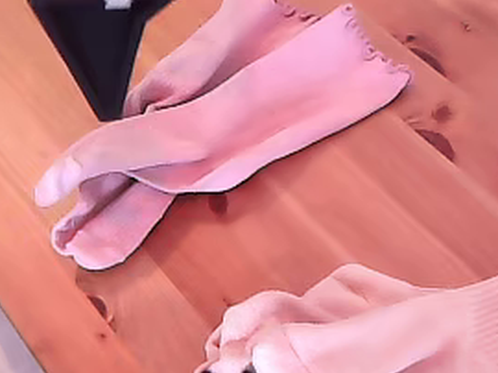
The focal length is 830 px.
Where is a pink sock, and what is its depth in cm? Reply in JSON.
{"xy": [264, 80], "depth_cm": 52.2}
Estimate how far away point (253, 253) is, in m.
0.488
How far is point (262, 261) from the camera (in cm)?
48.4
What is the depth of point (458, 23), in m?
0.578
